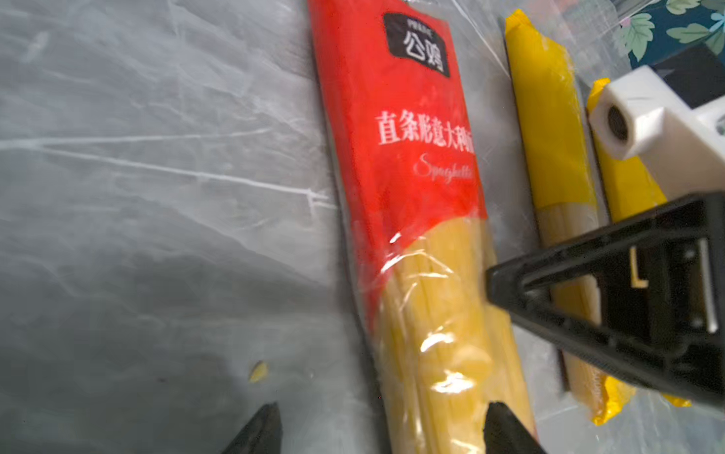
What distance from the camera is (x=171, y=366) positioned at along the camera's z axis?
0.10m

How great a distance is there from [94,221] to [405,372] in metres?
0.11

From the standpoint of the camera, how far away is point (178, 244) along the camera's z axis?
109 millimetres

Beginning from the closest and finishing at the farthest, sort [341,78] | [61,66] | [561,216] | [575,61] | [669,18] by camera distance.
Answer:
[61,66] < [341,78] < [561,216] < [575,61] < [669,18]

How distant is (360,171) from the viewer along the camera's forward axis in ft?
0.41

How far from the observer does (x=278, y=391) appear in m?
0.11

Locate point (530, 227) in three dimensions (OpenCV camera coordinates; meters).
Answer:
(0.120, 0.000, 0.228)

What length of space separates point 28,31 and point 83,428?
0.10 metres

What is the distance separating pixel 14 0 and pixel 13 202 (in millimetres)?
56

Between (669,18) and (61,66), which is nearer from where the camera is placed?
(61,66)

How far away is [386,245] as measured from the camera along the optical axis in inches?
4.82

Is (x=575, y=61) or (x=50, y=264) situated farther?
(x=575, y=61)

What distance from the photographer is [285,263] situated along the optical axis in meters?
0.13

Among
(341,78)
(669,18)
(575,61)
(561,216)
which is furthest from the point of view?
(669,18)

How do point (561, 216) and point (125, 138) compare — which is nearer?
point (125, 138)

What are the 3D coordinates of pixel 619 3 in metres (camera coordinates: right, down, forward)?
(0.458, -0.372, 0.562)

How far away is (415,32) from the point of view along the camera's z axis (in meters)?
0.15

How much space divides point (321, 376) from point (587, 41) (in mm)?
493

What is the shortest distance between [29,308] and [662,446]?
1.396 ft

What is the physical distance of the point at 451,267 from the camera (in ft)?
0.42

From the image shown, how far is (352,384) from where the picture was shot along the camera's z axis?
12.9 cm

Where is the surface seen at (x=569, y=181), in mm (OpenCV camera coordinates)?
(149, -30, 227)
